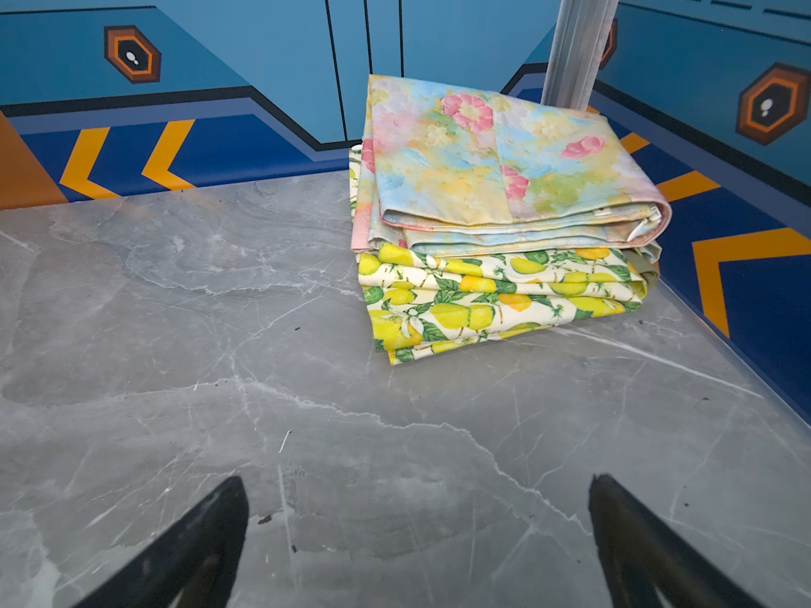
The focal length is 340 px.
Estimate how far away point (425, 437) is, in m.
0.19
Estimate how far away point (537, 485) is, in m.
0.17
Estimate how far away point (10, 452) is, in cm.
18.6
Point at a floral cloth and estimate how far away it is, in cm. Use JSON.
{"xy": [488, 173], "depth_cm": 26.3}
